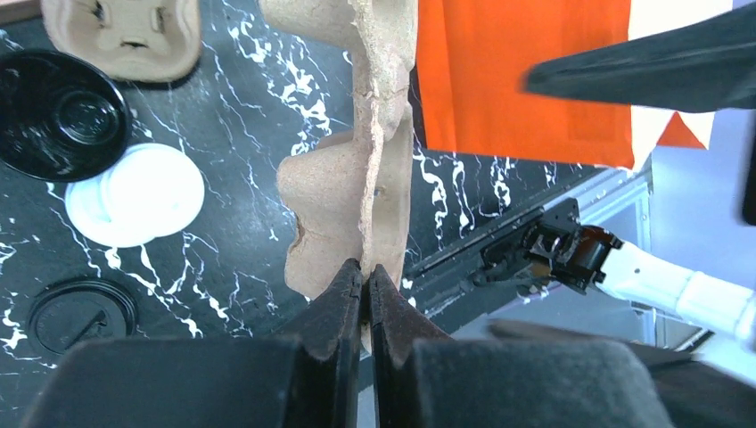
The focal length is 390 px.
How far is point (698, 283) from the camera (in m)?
0.406
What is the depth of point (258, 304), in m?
0.458
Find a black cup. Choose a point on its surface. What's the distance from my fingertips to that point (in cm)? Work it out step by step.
Where the fingertips would meet: at (365, 263), depth ~ 14.9 cm
Black cup: at (64, 109), depth ~ 32.9 cm
Ahead = object depth - fingertip depth = 32.9 - 14.9 = 18.0 cm
Right of the fingertips ~ -26.3 cm
Down from the fingertips ~ -11.1 cm
Total distance = sqrt(ahead**2 + right**2 + down**2) = sqrt(18.0**2 + (-26.3)**2 + (-11.1)**2) = 33.7 cm
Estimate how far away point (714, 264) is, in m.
0.679
